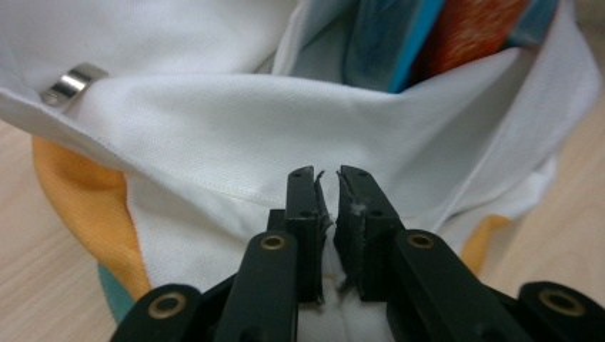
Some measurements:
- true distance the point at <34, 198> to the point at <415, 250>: 159 mm.
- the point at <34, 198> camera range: 136 mm.
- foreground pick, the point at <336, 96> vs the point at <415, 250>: The point at <415, 250>.
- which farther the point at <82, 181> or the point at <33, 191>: The point at <33, 191>.
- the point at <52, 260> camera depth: 123 mm.
